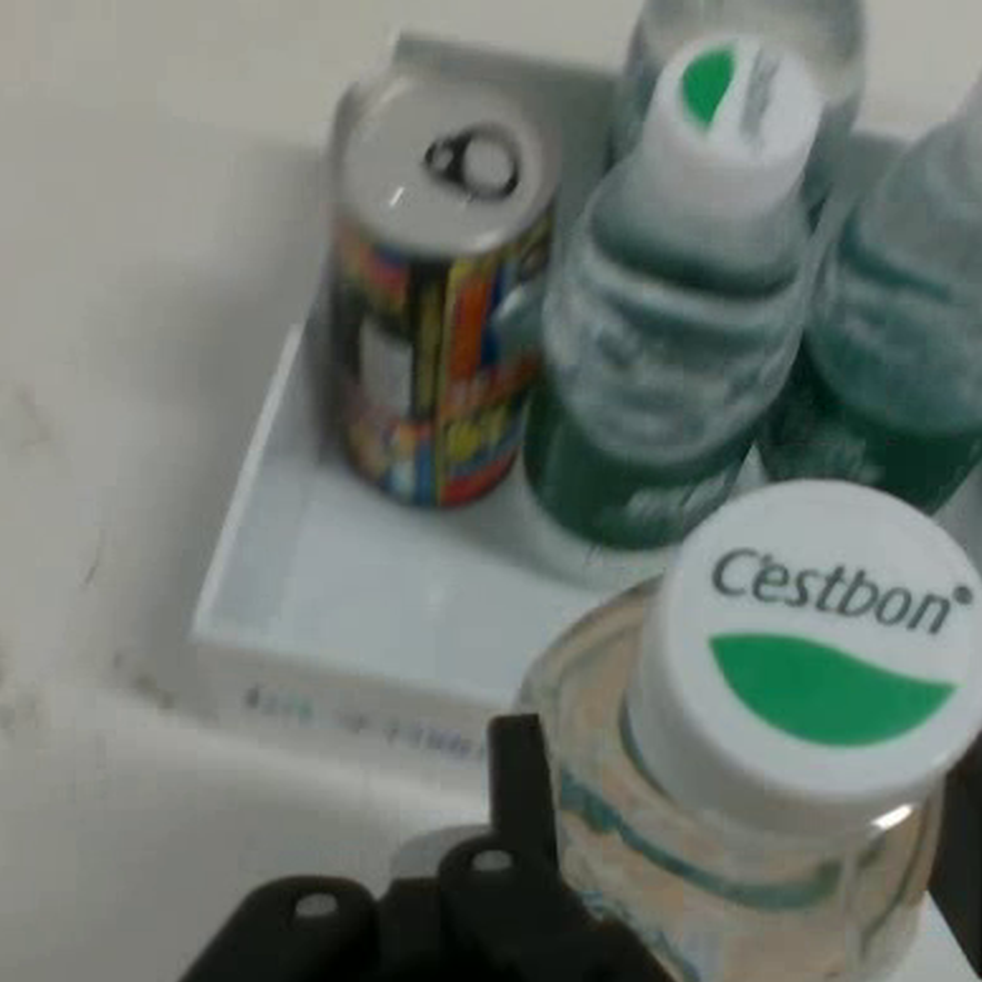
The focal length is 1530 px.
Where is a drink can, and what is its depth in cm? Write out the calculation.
Location: (444, 165)
Opposite edges: (332, 286), (540, 289)
Apparent span = √((540 - 332)² + (289 - 286)²) = 208 px
Actual span ≈ 5.1 cm
Distance from the camera = focal length × actual span / apparent span = 1530 × 5.1 / 208 = 37.5 cm
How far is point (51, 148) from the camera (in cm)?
52.9
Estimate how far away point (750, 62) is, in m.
0.307
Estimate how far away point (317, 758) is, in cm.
44.5
